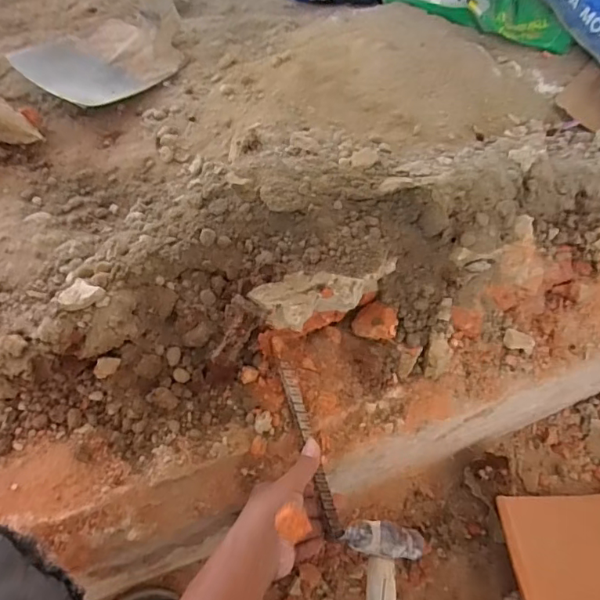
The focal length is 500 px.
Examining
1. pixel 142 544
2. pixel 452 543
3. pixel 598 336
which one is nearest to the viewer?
pixel 142 544

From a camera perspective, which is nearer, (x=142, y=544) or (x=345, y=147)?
(x=142, y=544)

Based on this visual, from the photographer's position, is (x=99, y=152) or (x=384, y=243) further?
(x=99, y=152)

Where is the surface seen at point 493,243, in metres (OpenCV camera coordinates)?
(0.226, -0.066, 0.582)

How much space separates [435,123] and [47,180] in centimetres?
50.8

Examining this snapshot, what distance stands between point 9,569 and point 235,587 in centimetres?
16.5

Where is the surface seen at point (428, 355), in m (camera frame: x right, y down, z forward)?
(0.146, 0.062, 0.565)

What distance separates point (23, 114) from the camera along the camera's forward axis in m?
0.663

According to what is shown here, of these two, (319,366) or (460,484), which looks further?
(460,484)

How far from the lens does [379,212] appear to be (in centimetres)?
55.5

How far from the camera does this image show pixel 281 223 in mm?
548

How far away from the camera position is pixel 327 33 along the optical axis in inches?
31.07

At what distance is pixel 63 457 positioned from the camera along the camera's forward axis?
1.650ft

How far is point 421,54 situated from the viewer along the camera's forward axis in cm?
72.8

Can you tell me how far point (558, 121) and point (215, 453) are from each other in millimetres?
646

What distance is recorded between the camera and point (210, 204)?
0.552 metres

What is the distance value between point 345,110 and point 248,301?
0.315 meters

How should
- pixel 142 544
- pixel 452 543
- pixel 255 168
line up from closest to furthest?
1. pixel 142 544
2. pixel 255 168
3. pixel 452 543

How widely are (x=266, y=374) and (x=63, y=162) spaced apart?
392 millimetres

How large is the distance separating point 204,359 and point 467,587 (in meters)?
0.497

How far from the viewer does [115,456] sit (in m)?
0.499

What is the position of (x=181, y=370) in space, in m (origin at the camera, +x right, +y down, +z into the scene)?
(-0.125, 0.075, 0.526)

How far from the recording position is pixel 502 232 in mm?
586
